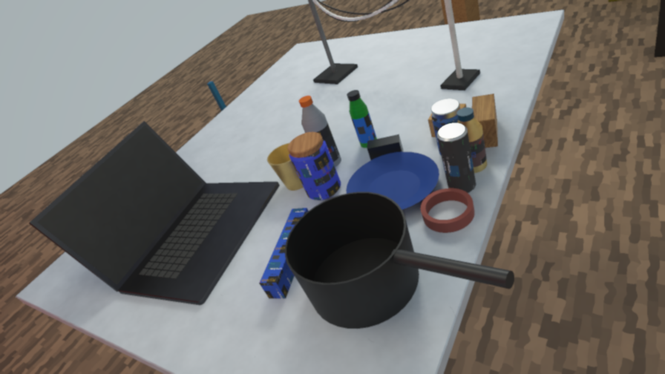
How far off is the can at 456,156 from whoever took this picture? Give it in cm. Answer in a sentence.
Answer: Judging by eye, the can at 456,156 is 78.9 centimetres from the camera.
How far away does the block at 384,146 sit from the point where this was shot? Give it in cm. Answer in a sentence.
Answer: The distance between the camera and the block at 384,146 comes out to 98.5 centimetres.
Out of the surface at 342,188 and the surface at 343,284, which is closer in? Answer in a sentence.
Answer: Of the surface at 343,284 and the surface at 342,188, the one nearer the lens is the surface at 343,284.
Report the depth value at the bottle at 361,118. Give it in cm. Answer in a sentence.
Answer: The depth of the bottle at 361,118 is 102.9 centimetres.
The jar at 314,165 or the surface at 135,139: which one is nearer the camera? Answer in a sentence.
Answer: For the jar at 314,165 versus the surface at 135,139, closer to the camera is the jar at 314,165.
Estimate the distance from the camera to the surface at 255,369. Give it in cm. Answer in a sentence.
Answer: The z-distance from the camera to the surface at 255,369 is 69.3 centimetres.
